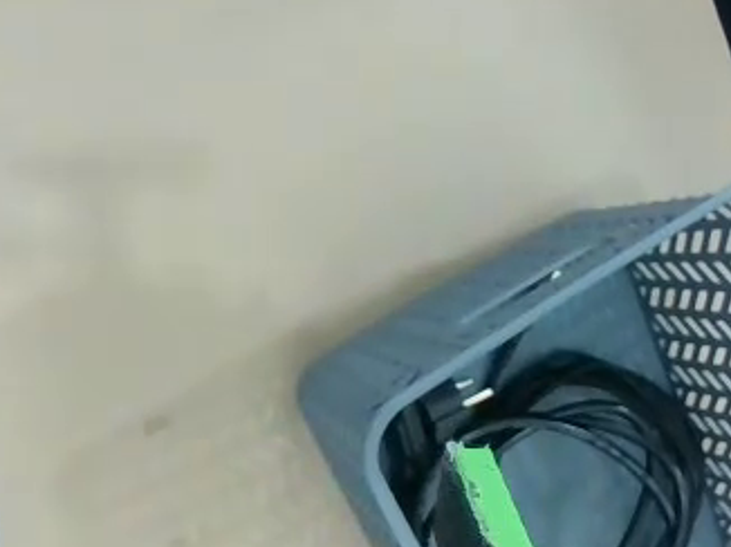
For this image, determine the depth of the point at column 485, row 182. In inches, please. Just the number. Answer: 14.8
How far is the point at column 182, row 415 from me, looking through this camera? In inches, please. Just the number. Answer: 15.4
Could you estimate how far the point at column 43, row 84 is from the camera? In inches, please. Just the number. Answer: 15.8
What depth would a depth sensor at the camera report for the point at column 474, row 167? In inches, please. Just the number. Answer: 14.8
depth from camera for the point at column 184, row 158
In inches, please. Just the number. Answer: 15.4
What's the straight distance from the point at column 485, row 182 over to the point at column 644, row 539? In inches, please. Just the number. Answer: 8.7
